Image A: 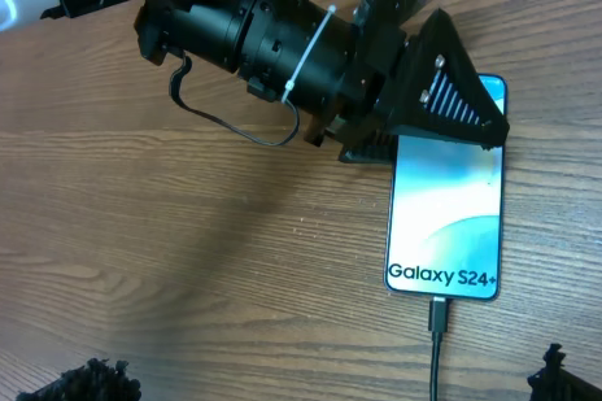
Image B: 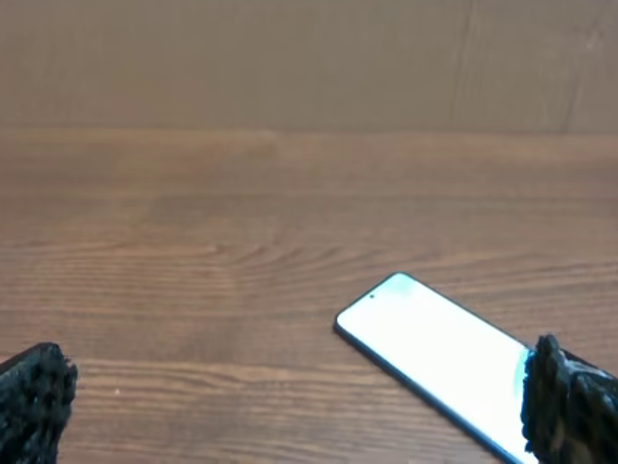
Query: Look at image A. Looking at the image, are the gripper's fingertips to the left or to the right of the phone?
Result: left
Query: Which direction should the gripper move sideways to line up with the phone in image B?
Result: right
